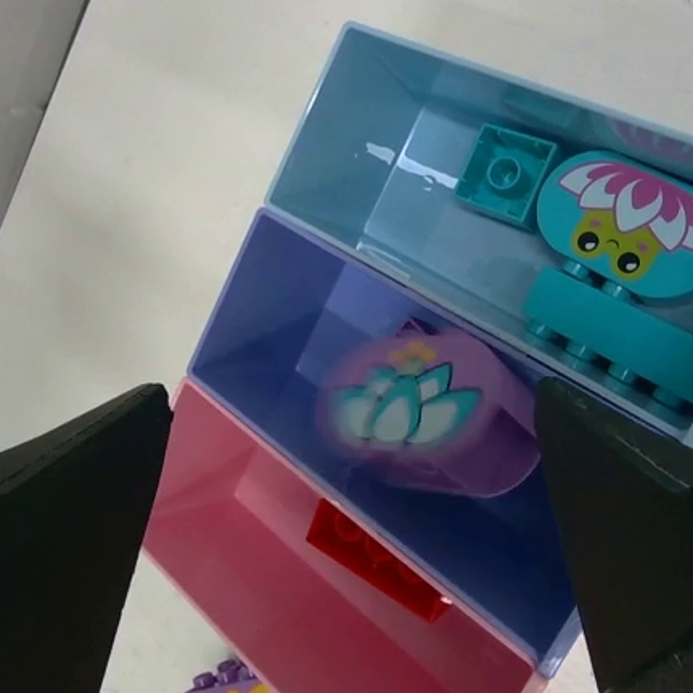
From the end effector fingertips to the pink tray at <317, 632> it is 6.1 inches.
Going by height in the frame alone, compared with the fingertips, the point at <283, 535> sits lower.
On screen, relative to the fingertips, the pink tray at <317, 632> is lower.
